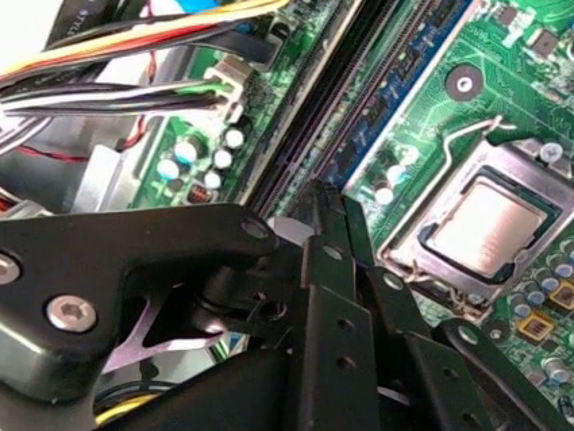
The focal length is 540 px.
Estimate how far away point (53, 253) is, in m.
0.084
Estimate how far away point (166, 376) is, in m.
0.270
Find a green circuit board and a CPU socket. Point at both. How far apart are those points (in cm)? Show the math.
Green circuit board: at (558, 100), depth ≈ 17.4 cm
CPU socket: at (474, 231), depth ≈ 19.5 cm
Difference in the image plane ≈ 4.7 cm
Depth difference = 19.5 − 17.4 = 2.1 cm
Straight-line distance = √(difference in the image plane² + depth difference²) = √(4.7² + 2.1²) = 5.1 cm
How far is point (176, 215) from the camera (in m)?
0.111
